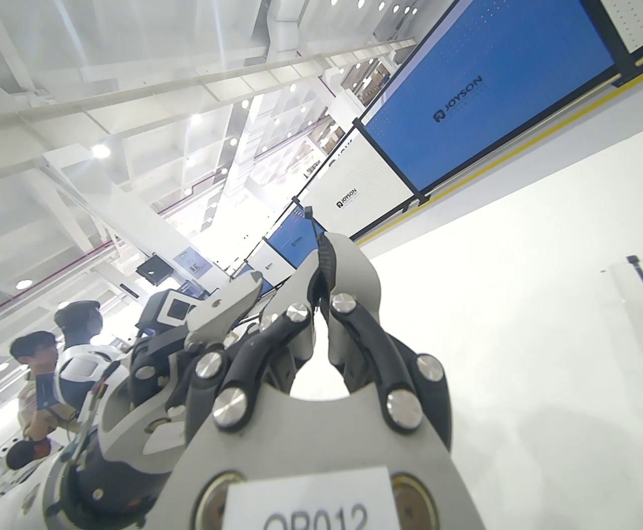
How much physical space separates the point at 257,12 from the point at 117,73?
3.952 metres

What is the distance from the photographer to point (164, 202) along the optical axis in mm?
7230

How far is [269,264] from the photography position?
14.194 ft

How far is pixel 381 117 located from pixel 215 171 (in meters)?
7.333

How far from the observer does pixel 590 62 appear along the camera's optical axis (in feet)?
4.689

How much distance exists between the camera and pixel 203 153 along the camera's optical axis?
714.0 cm

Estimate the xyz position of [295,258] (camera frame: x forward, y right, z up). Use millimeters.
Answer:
(3915, -517, -79)

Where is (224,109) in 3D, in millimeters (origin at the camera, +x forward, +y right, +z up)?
(6586, -2980, 4276)

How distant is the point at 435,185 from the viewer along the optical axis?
2321 millimetres

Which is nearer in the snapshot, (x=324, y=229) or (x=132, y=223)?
(x=324, y=229)

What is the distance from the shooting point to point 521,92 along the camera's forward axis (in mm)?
1653

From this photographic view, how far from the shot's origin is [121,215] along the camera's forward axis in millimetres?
5161

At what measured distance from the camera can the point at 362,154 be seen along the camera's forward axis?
2.408 m

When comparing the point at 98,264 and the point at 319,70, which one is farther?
the point at 319,70

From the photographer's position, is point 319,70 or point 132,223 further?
point 319,70

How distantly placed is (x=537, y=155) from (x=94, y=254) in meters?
9.198
